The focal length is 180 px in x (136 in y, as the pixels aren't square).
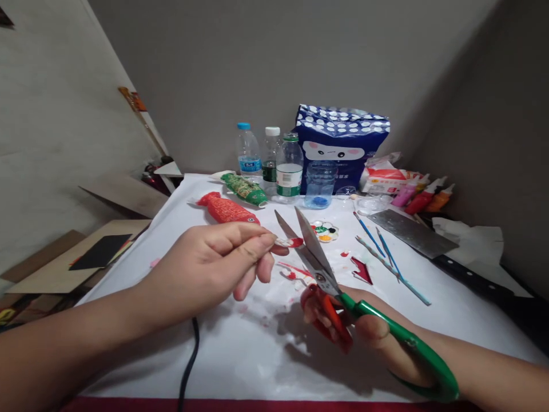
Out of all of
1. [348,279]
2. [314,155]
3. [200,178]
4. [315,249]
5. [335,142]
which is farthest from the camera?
[200,178]

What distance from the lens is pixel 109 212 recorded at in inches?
66.80

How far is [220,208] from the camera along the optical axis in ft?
1.276

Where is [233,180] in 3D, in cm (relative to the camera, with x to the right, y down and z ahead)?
(-11.5, -9.6, 51.3)

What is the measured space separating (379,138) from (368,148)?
3.4 cm

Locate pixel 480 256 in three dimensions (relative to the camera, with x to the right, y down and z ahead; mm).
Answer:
(386, 126, 304)

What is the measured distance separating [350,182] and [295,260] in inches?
13.02

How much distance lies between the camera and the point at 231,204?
398mm

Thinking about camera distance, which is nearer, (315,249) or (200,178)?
(315,249)

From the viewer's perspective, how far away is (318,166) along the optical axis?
0.398m

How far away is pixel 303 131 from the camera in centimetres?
39.0

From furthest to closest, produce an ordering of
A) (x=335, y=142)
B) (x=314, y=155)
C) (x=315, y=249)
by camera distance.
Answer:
(x=314, y=155) → (x=335, y=142) → (x=315, y=249)

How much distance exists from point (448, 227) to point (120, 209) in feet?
7.578

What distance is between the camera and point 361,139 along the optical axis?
384 millimetres

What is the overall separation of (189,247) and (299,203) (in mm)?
394

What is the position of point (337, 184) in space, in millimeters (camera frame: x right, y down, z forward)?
(177, -81, 495)

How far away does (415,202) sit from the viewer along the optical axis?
0.423 m

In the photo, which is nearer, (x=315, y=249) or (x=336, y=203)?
(x=315, y=249)

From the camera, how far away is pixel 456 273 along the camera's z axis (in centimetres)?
28.1

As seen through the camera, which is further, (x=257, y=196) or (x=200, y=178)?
(x=200, y=178)

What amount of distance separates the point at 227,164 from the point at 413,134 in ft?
1.941

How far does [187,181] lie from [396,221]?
0.651m

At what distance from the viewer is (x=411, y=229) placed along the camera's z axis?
1.278 ft
